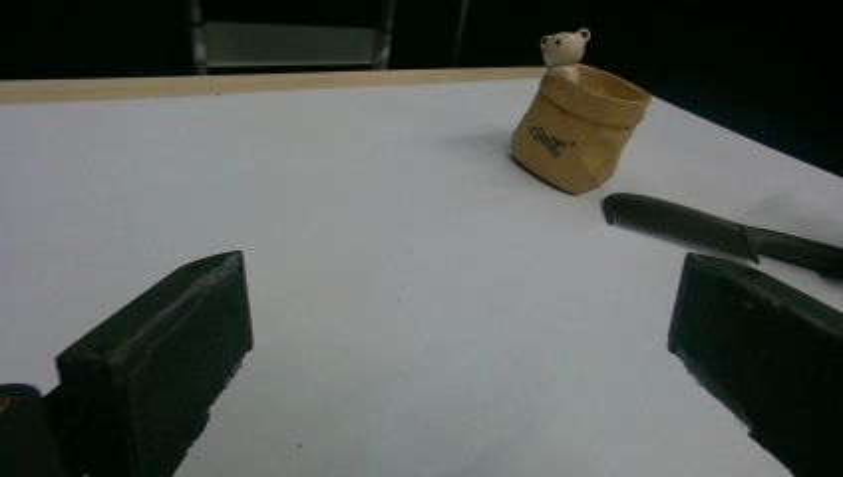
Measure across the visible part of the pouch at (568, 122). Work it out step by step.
Physical size: about 9.8 cm
Opposite edges: (539, 177), (597, 70)
Apparent size = sqrt((597 - 539)^2 + (177 - 70)^2) = 122 px
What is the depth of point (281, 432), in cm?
15.2
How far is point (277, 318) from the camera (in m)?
0.19
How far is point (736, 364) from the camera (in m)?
0.07
